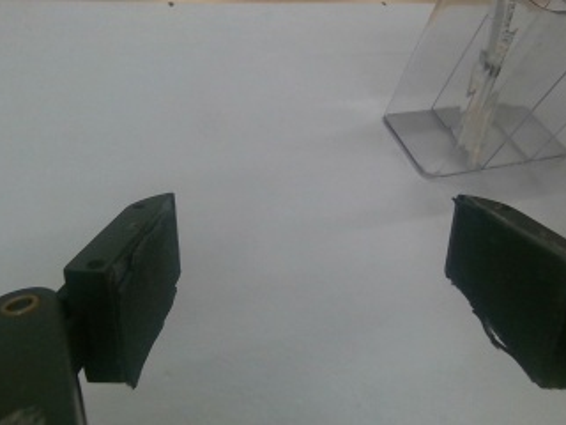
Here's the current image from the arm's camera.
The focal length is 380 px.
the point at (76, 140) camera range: 19.8 centimeters.
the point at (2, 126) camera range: 19.4 centimeters.
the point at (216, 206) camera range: 19.0 centimeters.
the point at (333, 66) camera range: 28.7 centimeters.
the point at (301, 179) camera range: 21.1 centimeters.
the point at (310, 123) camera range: 24.2 centimeters.
